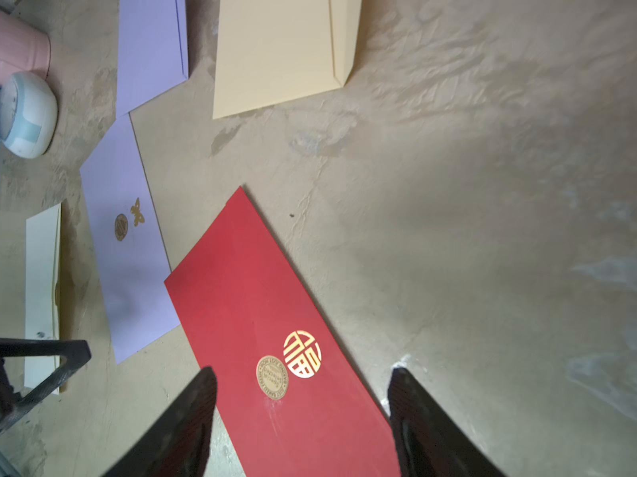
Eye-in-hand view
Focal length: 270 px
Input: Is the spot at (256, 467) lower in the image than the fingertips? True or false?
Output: True
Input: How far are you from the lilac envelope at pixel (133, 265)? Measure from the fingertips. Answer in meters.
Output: About 0.23m
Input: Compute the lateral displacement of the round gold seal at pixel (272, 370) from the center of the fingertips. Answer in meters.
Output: 0.02m left
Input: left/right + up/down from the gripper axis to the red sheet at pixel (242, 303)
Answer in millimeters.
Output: 44mm left, 37mm down
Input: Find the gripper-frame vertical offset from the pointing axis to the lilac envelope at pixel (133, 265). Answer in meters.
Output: 0.05m down
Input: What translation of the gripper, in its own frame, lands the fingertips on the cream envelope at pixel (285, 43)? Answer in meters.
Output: 0.01m left, 0.12m up, 0.16m forward
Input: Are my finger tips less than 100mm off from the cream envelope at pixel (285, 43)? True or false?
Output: False
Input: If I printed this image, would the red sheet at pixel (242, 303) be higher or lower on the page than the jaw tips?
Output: Higher
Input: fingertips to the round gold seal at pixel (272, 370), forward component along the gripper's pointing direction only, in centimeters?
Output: About 6cm
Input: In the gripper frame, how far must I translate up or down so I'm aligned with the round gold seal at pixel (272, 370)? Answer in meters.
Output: 0.06m down
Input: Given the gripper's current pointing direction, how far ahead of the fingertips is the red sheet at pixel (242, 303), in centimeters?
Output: About 9cm
